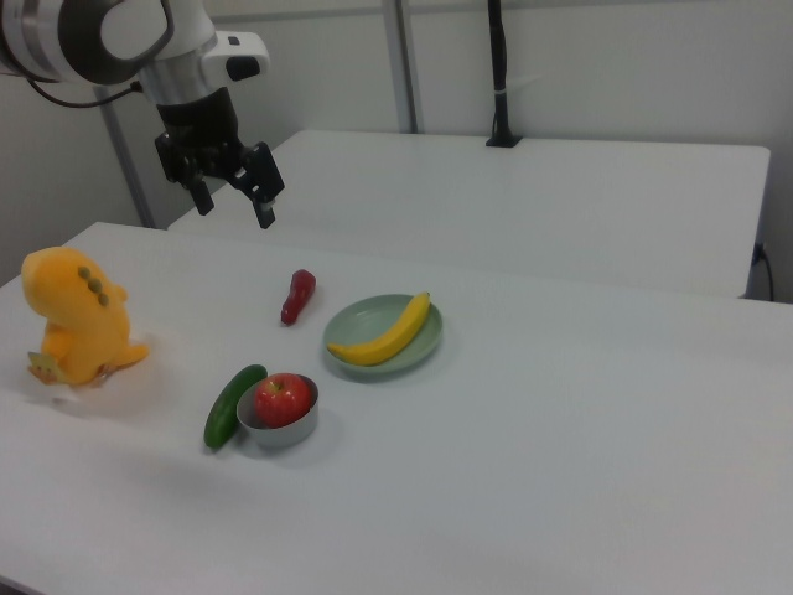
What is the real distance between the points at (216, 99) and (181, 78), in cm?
4.8
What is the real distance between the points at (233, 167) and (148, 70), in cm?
13.7
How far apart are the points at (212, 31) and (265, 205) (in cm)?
19.0
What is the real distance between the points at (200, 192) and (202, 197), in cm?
0.8
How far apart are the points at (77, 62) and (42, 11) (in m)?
0.05
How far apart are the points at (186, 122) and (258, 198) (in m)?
0.11
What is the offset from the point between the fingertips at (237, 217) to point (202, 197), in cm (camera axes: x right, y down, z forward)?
-4.2, -2.4, 0.4
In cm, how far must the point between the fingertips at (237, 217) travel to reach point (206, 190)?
5.1
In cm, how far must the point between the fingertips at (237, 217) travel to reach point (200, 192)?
5.3
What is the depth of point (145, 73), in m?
0.73
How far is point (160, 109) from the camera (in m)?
0.77
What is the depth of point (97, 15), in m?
0.61
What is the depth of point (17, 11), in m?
0.63
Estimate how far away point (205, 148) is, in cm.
78.7
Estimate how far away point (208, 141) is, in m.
0.78
